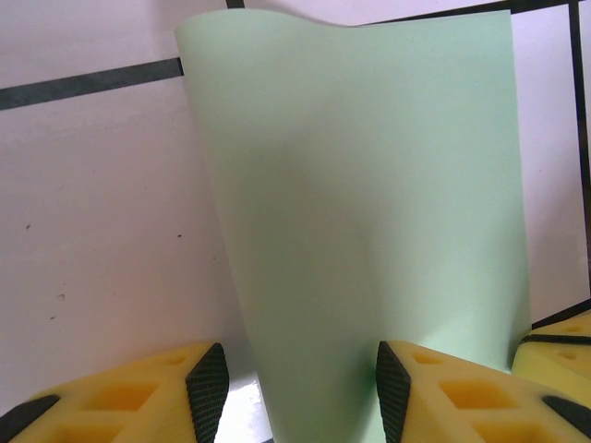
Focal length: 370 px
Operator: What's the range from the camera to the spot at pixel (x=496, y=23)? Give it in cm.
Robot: 10.1 centimetres
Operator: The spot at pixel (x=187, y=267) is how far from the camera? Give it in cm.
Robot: 8.7 centimetres
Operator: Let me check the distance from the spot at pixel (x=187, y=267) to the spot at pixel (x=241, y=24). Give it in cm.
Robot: 5.7 centimetres
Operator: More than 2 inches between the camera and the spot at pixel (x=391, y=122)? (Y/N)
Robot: Y
